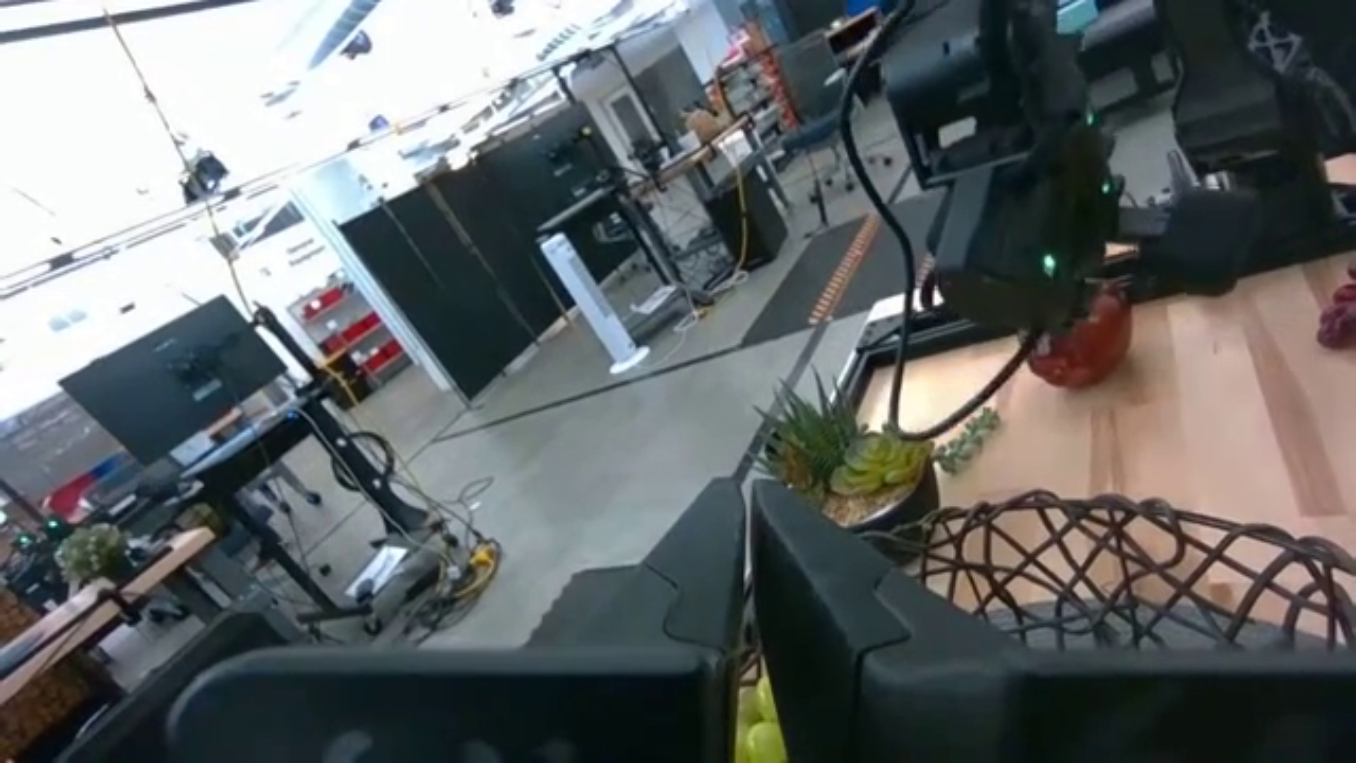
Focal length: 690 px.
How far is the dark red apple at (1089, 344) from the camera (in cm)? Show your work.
Actual span ≈ 7.9 cm
Opposite edges: (1047, 382), (1130, 309)
Span in the image = √((1130 − 1047)² + (382 − 309)²) = 111 px
Distance from the camera = focal length × actual span ÷ span in the image = 690 × 7.9 ÷ 111 = 49.1 cm
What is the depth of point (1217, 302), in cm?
53.0
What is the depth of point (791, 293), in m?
3.907
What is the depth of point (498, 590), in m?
2.757
